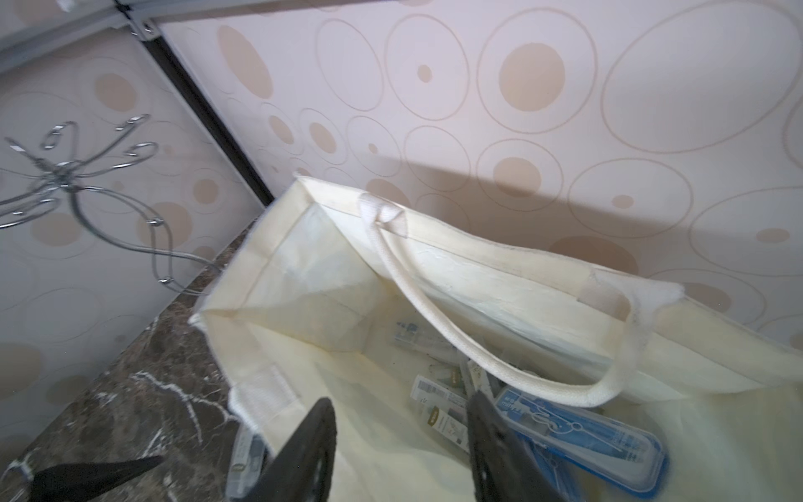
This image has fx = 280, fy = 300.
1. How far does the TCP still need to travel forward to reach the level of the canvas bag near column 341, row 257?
about 0.234 m
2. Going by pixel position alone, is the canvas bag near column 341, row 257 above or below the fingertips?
above
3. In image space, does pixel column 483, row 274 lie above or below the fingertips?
above
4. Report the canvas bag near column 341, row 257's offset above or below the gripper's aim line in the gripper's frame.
0.070 m down
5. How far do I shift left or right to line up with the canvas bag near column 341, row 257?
0.073 m left
